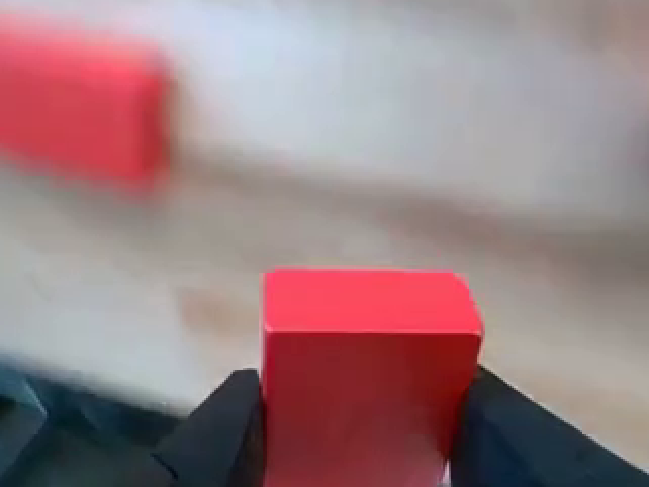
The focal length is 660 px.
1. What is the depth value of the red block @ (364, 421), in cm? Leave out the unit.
10
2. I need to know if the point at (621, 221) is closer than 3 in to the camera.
No
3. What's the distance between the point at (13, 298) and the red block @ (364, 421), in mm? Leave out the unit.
165
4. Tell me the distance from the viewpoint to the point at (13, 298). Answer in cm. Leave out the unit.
22
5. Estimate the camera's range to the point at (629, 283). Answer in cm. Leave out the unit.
16
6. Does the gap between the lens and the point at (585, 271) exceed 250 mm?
No
